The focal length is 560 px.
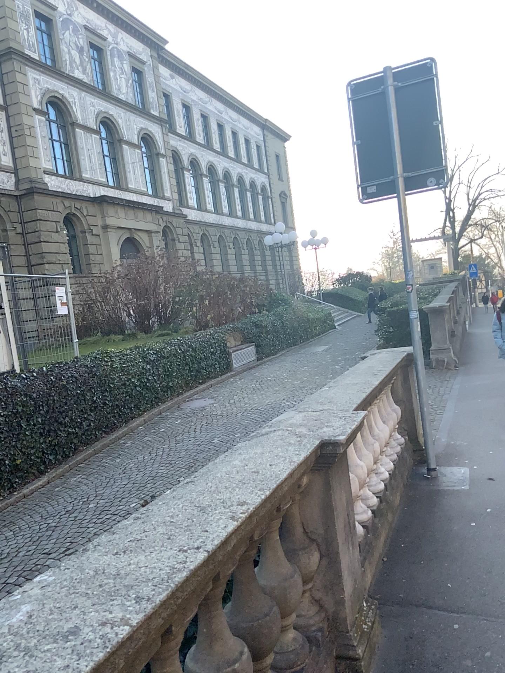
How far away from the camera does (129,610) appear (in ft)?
3.31

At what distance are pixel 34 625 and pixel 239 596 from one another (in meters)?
0.94

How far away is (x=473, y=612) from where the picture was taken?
273 cm

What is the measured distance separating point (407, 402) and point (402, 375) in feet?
0.91

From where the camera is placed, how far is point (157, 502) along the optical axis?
1531 mm

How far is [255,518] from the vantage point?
1672 mm

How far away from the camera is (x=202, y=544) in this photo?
4.12 ft

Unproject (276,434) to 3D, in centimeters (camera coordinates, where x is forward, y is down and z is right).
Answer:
(222, 42, 10)

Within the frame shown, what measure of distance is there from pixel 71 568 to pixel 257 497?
0.56m

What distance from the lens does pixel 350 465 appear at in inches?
106

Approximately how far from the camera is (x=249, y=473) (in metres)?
1.77

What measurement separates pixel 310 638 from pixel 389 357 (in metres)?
2.41

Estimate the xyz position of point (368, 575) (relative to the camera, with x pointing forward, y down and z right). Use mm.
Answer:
(2969, 1313, 622)

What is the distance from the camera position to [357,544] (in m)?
2.96

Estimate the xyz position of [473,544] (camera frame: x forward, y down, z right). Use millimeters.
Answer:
(3434, 1324, 1367)

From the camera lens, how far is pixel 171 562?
1.17m
